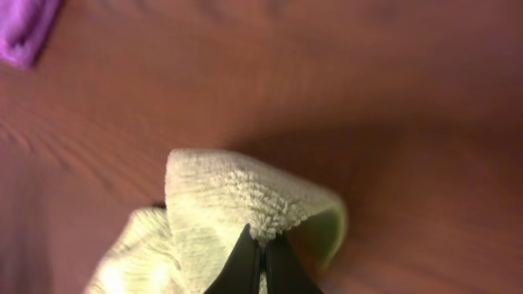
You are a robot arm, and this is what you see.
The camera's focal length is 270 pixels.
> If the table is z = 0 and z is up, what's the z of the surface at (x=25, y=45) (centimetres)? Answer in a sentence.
Its height is 2.1cm.
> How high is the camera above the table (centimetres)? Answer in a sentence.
The camera is at 23.0cm.
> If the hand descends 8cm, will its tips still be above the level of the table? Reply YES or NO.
YES
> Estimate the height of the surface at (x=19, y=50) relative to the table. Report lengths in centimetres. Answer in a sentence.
Its height is 2.3cm.
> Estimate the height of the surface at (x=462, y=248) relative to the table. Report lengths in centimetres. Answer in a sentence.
It's 0.0cm up.
